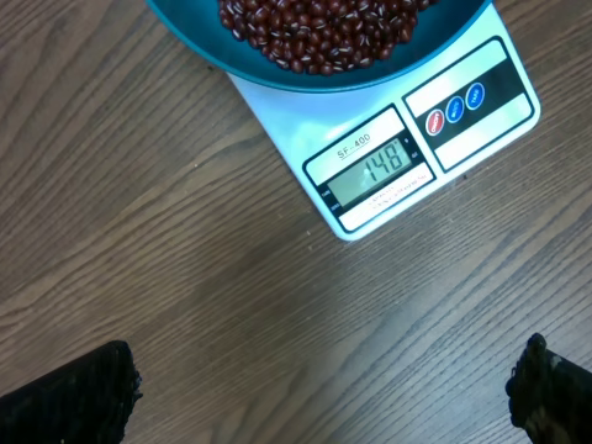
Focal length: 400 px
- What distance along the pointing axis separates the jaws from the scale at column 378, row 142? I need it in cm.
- About 17.5 cm
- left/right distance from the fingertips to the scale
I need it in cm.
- Right by 2.9 cm
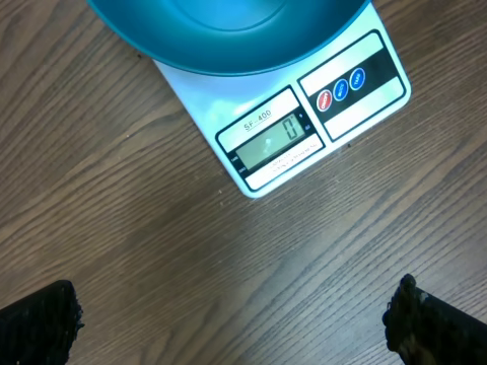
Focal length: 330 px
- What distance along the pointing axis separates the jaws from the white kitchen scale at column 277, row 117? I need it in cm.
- About 17.4 cm
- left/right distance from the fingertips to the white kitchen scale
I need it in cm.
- Right by 2.9 cm
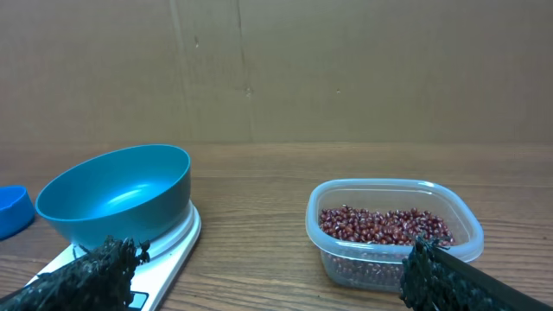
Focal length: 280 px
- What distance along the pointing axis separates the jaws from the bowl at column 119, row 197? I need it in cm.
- About 25.9 cm
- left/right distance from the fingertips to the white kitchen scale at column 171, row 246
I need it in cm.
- Left by 12.0 cm
